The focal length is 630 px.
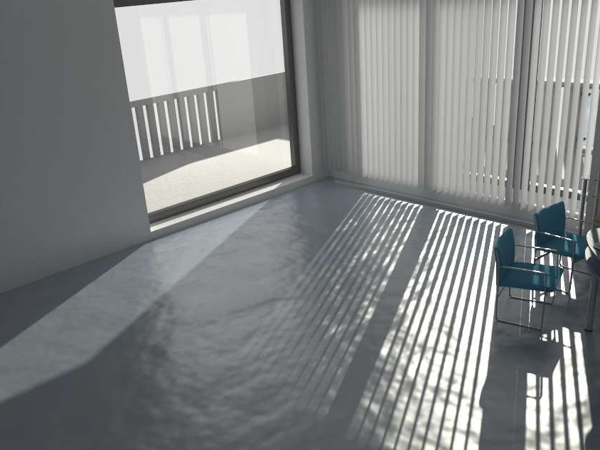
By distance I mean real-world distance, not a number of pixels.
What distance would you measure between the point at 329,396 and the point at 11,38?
4.83 m

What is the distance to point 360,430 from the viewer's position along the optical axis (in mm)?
4422

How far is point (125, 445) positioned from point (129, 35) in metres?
5.17

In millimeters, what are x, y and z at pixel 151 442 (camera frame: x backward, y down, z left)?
(-4415, 1549, 1056)

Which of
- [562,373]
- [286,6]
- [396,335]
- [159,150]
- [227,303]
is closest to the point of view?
[562,373]

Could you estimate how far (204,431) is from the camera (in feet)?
14.7

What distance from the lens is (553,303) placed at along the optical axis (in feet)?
19.5

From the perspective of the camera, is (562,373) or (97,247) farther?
(97,247)

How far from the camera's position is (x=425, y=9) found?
26.6 ft

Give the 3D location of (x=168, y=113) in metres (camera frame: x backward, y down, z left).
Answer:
(-8.33, -1.48, 1.74)

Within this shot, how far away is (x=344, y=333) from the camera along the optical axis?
18.6 feet

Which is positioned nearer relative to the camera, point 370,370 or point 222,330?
point 370,370

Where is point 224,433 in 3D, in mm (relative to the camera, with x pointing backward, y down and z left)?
(-4468, 1494, 543)

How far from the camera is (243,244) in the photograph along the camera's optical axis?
7781 millimetres

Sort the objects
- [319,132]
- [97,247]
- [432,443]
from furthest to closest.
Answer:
[319,132]
[97,247]
[432,443]

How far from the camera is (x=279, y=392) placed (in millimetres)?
4896

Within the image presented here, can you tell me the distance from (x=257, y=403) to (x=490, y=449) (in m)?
1.70

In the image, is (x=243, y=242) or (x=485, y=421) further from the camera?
(x=243, y=242)

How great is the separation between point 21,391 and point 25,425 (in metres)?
0.50

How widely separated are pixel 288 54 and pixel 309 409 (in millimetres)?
6206

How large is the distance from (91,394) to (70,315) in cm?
150

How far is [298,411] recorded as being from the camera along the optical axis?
4.65 m

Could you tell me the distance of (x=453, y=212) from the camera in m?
8.39
